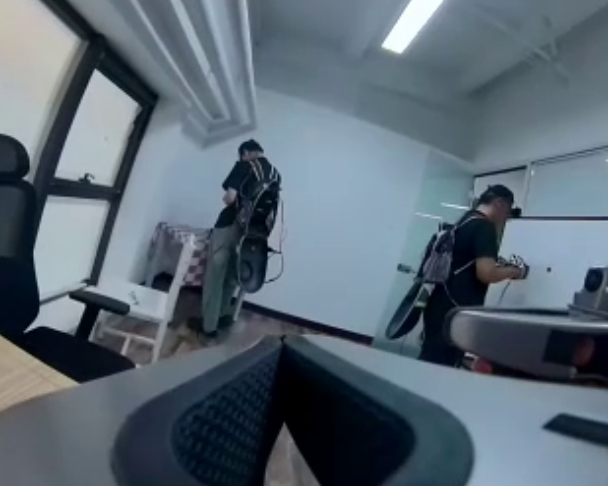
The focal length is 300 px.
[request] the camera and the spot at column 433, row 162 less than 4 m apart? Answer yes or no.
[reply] yes
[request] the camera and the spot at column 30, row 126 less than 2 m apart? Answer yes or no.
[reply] yes
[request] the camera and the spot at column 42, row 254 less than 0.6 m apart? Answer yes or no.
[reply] no
